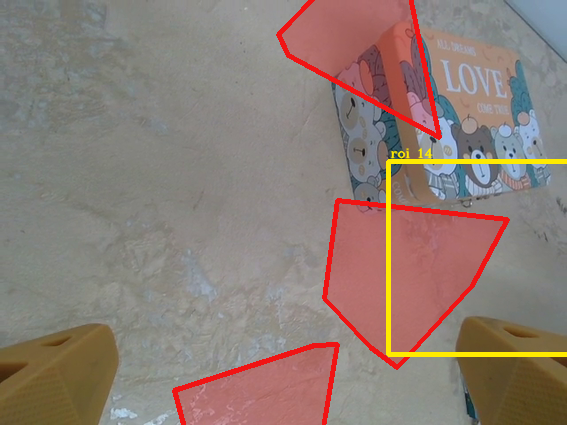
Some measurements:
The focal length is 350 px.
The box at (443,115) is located 21.5 centimetres from the end effector's fingertips.
